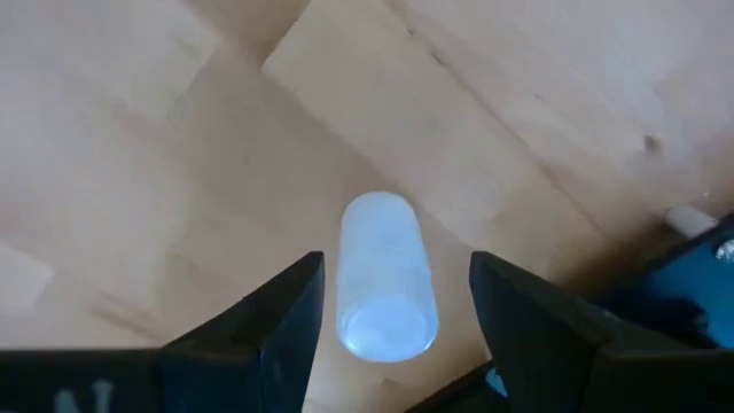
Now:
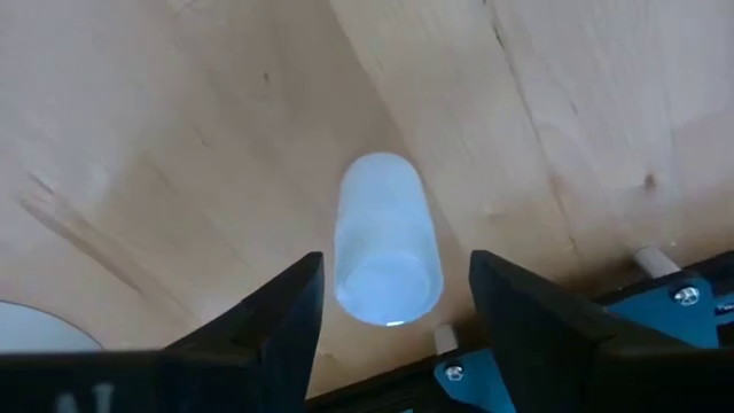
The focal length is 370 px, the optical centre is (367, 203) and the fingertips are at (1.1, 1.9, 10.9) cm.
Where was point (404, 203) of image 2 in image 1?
[391, 241]
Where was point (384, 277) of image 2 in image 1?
[383, 319]
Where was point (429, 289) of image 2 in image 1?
[425, 325]
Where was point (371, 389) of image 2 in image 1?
[438, 404]
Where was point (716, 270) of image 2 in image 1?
out of view
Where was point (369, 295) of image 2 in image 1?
[373, 341]
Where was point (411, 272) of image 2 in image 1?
[406, 312]
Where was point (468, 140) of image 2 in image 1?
[445, 157]
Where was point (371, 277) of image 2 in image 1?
[371, 321]
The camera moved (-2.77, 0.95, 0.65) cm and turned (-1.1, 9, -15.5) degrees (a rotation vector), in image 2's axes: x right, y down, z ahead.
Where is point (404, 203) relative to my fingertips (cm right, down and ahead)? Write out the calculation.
Match in image 1: (391, 241)
Lens distortion: small
Without the rotation = (391, 241) rotated by (1.1, -9, 15.5) degrees = (323, 231)
Shift in x = 323 − 404 = -81 px
Pixels from centre = 323 − 367 = -44 px
Depth = (focal length × move right − pixels from centre × move ahead) ÷ shift = (370 × (-2.77) − (-44) × 0.65) ÷ (-81) = (-1024.9 − (-28.6)) ÷ (-81) = -996.3 ÷ (-81) = 12.3 cm
Right of the camera = (x − centre x) × depth ÷ focal length = (404 − 367) × 12.3 ÷ 370 = 1.2 cm
Down from the camera = (y − centre y) × depth ÷ focal length = (203 − 203) × 12.3 ÷ 370 = 0.0 cm
From the fingertips = (right, down, depth) − fingertips = (1.2, 0.0, 12.3) − (1.1, 1.9, 10.9) = (0.1, -1.9, 1.4) cm
Would closing now pinch that exact spot? no
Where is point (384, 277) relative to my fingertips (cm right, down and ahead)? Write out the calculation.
Match in image 1: (383, 319)
Lens distortion: small
Without the rotation = (383, 319) rotated by (1.1, -9, 15.5) degrees = (295, 305)
Shift in x = 295 − 384 = -89 px
Pixels from centre = 295 − 367 = -72 px
Depth = (focal length × move right − pixels from centre × move ahead) ÷ shift = (370 × (-2.77) − (-72) × 0.65) ÷ (-89) = (-1024.9 − (-46.8)) ÷ (-89) = -978.1 ÷ (-89) = 11.0 cm
Right of the camera = (x − centre x) × depth ÷ focal length = (384 − 367) × 11.0 ÷ 370 = 0.5 cm
Down from the camera = (y − centre y) × depth ÷ focal length = (277 − 203) × 11.0 ÷ 370 = 2.2 cm
From the fingertips = (right, down, depth) − fingertips = (0.5, 2.2, 11.0) − (1.1, 1.9, 10.9) = (-0.6, 0.3, 0.1) cm
Would closing now pinch that exact spot? yes
